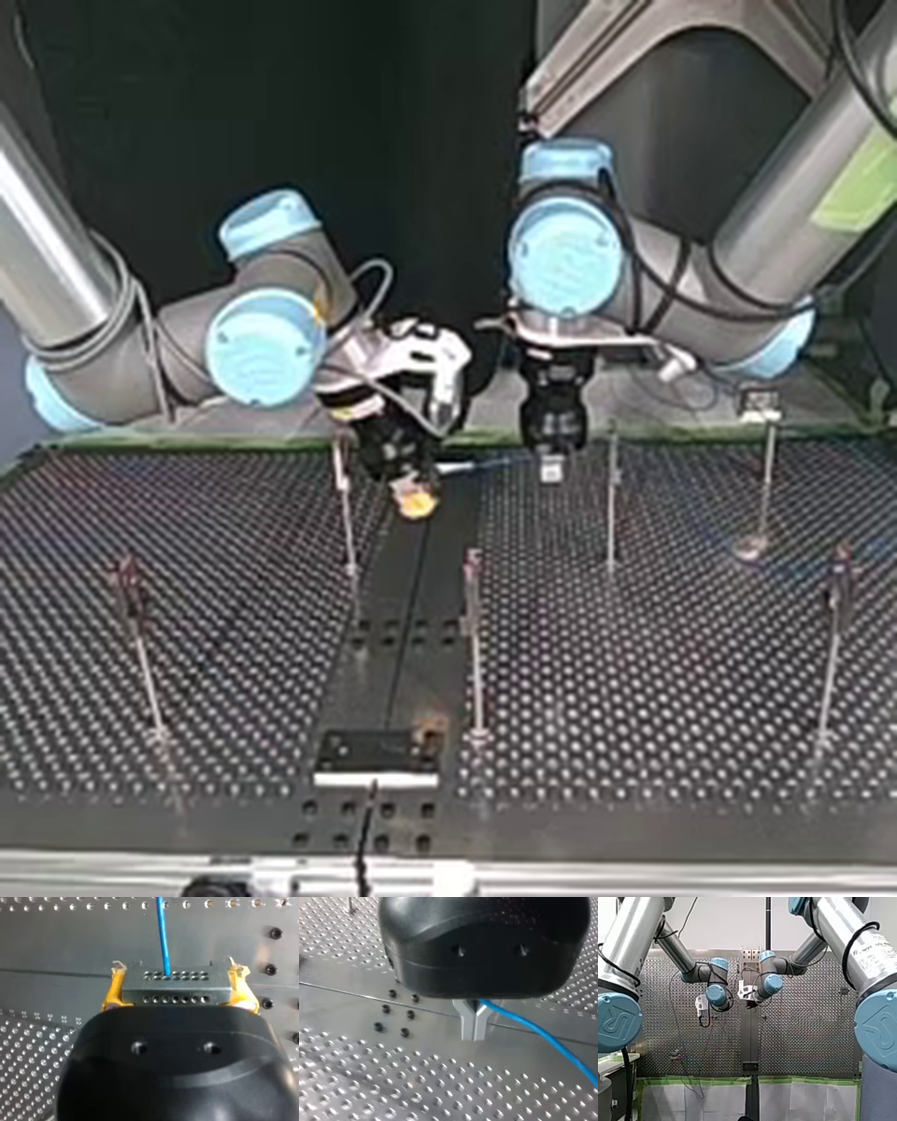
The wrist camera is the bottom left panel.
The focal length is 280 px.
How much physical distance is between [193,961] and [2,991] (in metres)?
0.252

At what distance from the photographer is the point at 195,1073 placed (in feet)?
0.226

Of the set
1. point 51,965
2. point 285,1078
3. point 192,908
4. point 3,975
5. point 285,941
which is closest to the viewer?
point 285,1078

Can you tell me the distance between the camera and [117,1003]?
0.122 meters

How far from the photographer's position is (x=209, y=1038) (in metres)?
0.079

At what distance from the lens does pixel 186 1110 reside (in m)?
0.065

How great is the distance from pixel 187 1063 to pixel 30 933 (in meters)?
0.307

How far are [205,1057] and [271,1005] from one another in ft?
0.656

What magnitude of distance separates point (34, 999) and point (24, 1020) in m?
0.035

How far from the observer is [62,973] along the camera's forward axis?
1.070ft

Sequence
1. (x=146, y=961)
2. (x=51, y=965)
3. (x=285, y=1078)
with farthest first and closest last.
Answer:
(x=51, y=965), (x=146, y=961), (x=285, y=1078)

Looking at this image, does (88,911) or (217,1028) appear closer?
(217,1028)

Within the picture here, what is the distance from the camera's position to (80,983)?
321 millimetres

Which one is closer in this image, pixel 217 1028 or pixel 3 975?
pixel 217 1028

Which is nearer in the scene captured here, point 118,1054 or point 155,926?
point 118,1054

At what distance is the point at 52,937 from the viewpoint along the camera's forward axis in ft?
1.036

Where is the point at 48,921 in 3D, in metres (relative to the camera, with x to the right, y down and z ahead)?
(-0.108, -0.094, 0.311)

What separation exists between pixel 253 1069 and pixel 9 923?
1.112 ft

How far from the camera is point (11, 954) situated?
1.128 ft

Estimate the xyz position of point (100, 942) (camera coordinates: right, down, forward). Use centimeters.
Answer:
(-5.1, -6.9, 29.6)

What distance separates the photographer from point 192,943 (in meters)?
0.260

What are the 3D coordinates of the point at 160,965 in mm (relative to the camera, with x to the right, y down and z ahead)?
(11, -43, 279)

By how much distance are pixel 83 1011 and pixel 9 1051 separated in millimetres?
144
